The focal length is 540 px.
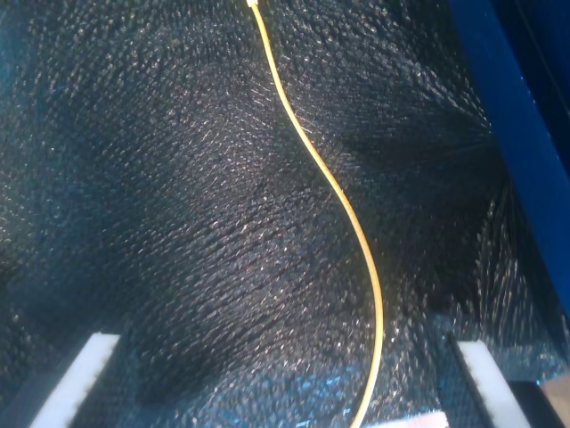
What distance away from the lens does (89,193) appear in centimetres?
52.0

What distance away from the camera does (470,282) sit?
493mm

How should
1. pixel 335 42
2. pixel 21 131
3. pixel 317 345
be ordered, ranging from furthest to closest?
pixel 335 42, pixel 21 131, pixel 317 345

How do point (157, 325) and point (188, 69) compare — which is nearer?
point (157, 325)

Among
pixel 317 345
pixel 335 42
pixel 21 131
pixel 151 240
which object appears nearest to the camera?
pixel 317 345

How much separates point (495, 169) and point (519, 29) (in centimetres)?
20.0

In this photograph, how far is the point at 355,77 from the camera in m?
0.58

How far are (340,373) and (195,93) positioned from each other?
12.29 inches

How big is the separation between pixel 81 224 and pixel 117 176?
5.6 centimetres

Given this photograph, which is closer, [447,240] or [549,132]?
[447,240]

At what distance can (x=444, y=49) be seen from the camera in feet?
1.97

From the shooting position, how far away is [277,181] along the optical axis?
53.2 centimetres

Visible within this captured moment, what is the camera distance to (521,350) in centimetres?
47.0

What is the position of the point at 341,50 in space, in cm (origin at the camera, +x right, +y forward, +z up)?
(5.4, 59.0, 17.5)

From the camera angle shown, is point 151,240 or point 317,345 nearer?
point 317,345

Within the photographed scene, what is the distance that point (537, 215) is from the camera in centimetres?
57.3

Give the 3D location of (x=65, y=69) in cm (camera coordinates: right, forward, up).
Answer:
(-23.3, 56.4, 14.7)

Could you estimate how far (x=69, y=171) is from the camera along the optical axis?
0.53m

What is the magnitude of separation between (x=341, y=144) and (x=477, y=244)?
0.16 meters

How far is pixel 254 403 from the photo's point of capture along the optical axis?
44.9cm

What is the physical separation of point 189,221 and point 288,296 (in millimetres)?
118

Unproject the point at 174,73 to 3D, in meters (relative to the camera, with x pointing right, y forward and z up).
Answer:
(-0.123, 0.569, 0.144)

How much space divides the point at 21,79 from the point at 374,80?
0.36 metres
